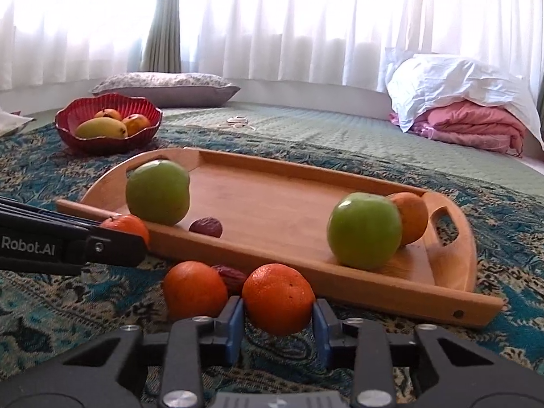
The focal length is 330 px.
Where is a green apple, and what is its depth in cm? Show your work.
Pixel: (365, 224)
Opposite edges: (327, 225), (400, 237)
Span in pixels = √((400 - 327)² + (237 - 225)²) = 74 px
Real span ≈ 5.6 cm
Depth = focal length · real span / span in pixels = 330 · 5.6 / 74 = 25.0 cm
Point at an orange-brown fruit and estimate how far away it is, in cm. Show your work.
Pixel: (278, 298)
Opposite edges: (263, 329), (293, 269)
Span in pixels = √((293 - 263)² + (329 - 269)²) = 67 px
Real span ≈ 3.0 cm
Depth = focal length · real span / span in pixels = 330 · 3.0 / 67 = 14.8 cm
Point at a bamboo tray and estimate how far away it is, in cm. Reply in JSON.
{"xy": [274, 208], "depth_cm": 34.8}
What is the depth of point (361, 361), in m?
0.074
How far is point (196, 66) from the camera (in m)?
1.777
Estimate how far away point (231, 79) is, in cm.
176.3
